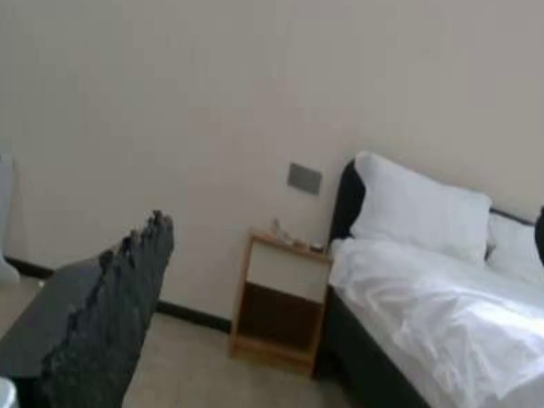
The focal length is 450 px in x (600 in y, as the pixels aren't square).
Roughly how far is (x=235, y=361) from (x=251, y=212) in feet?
1.999

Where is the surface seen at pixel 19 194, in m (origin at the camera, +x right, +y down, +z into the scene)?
(-1.186, -0.029, 2.262)

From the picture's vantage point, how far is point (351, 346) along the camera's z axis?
178.7 centimetres

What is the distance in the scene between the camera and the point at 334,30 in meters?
2.328

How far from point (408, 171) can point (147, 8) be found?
143.3cm

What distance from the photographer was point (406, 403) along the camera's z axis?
1.176 meters

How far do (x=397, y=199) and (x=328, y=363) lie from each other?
696mm

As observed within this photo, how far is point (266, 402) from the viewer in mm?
1719

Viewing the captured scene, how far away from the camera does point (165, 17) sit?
7.467 feet

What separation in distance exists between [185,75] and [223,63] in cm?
19.1

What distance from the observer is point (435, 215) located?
2143mm

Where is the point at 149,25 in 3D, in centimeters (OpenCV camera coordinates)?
(-58.4, -64.9, 227.2)

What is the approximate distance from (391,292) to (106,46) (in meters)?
1.665

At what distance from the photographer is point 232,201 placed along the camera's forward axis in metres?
2.345

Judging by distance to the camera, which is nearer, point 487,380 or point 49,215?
point 487,380

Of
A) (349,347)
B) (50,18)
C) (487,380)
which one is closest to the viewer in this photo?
(487,380)

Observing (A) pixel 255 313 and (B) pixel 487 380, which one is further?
(A) pixel 255 313

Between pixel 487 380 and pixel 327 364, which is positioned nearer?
pixel 487 380

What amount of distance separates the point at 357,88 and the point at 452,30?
579 mm

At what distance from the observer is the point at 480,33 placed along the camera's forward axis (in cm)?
235.4

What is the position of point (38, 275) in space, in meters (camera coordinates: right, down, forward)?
(-1.101, 0.260, 2.249)

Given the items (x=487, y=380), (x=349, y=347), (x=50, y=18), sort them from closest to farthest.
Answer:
(x=487, y=380) < (x=349, y=347) < (x=50, y=18)

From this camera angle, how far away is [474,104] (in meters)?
2.388
